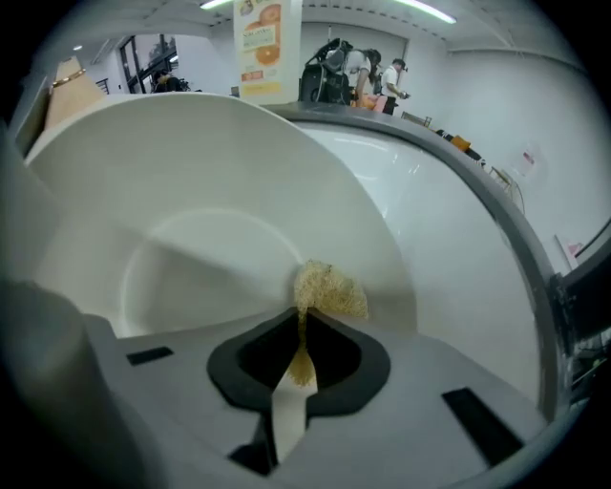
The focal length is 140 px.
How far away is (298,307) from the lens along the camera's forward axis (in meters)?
0.109

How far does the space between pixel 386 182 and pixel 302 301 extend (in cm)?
15.3

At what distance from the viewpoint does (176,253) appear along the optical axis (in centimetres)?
10.6

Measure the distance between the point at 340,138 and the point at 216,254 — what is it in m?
0.189

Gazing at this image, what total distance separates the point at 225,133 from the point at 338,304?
0.586ft

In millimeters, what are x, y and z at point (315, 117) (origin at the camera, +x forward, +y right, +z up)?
(145, 14, 146)

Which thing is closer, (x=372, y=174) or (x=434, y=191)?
(x=434, y=191)

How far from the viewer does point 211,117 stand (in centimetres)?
8.6

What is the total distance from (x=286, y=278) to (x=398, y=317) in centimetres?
11.7

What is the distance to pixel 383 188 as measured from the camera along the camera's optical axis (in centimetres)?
14.7

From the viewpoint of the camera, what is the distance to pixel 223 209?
0.428ft

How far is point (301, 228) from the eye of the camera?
15.0 cm

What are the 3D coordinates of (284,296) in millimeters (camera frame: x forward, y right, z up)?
(138, -19, -59)

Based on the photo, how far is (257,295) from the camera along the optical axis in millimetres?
129

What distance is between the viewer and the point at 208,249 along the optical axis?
0.395 feet
